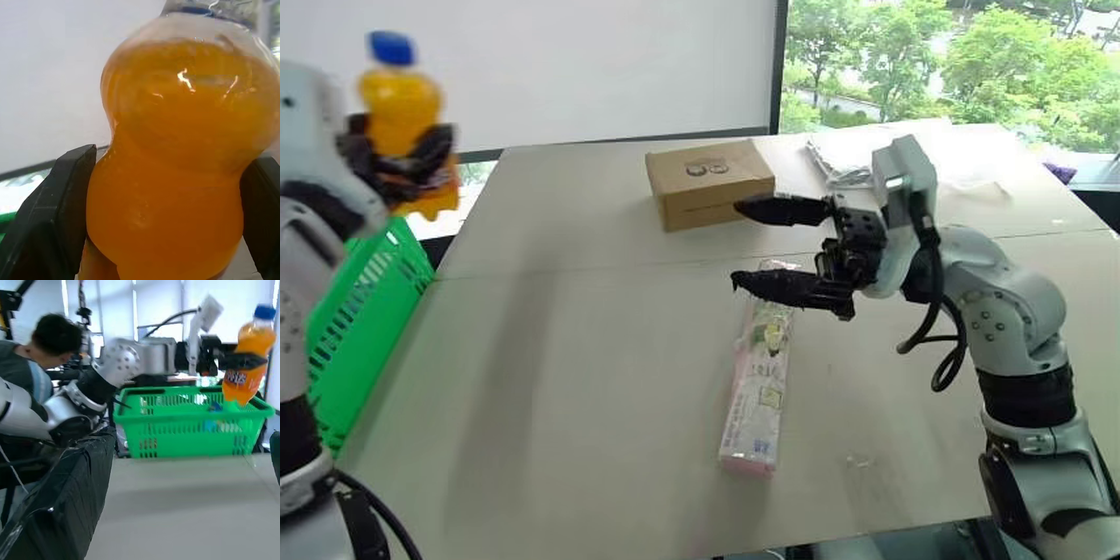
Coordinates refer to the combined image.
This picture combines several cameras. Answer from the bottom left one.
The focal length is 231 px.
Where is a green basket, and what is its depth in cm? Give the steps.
Position in the image: (189, 423)
Edge pixels: (116, 423), (266, 419)
Span in pixels = √((266 − 116)² + (423 − 419)²) = 150 px
Physical span ≈ 37.6 cm
Distance from the camera = focal length × physical span ÷ span in pixels = 231 × 37.6 ÷ 150 = 57.9 cm
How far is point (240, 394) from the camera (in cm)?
40.0
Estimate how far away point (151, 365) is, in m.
0.371
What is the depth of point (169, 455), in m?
0.599
